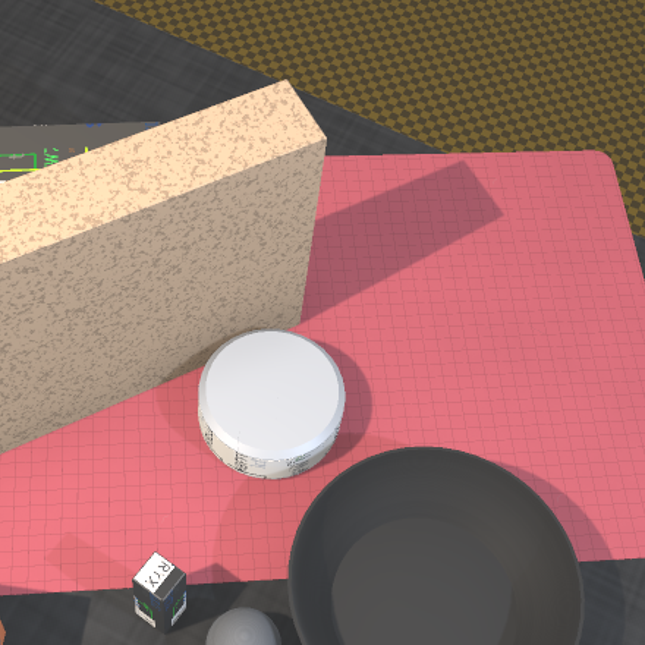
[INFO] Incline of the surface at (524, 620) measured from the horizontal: 48°
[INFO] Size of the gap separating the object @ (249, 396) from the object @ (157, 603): 8 centimetres
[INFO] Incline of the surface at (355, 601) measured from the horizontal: 0°
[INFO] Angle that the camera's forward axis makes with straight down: 31°
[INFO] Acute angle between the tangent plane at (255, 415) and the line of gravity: 90°
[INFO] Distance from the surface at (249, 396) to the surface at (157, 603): 13 centimetres
